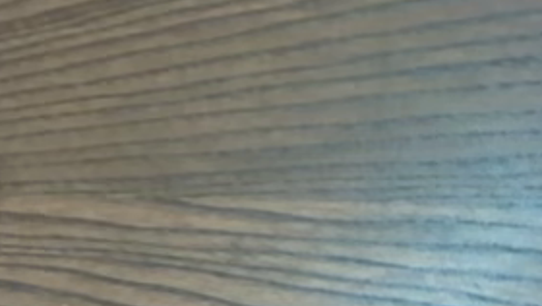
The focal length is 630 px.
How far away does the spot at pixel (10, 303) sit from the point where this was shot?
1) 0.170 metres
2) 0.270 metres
2

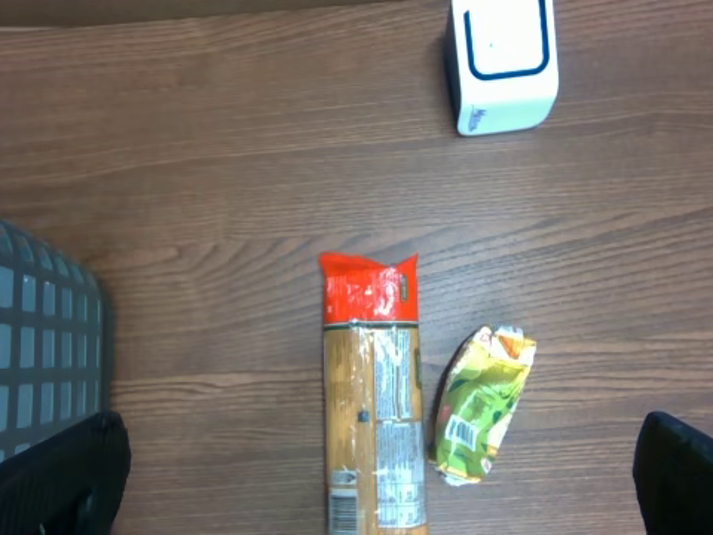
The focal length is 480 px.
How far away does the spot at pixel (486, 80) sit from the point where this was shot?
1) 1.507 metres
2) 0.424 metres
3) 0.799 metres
2

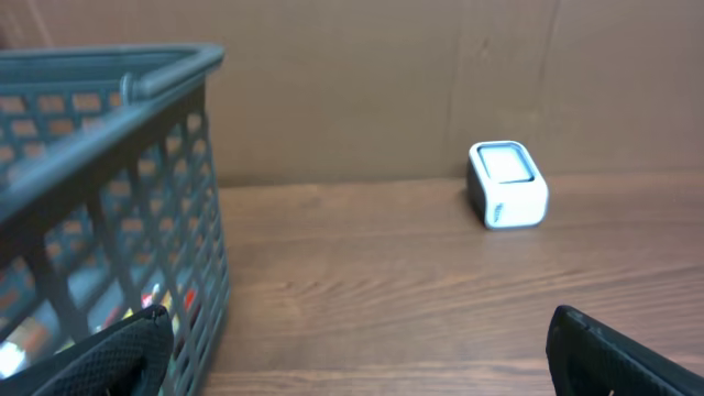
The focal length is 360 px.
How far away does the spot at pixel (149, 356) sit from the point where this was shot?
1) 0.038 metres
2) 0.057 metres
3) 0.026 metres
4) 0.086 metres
4

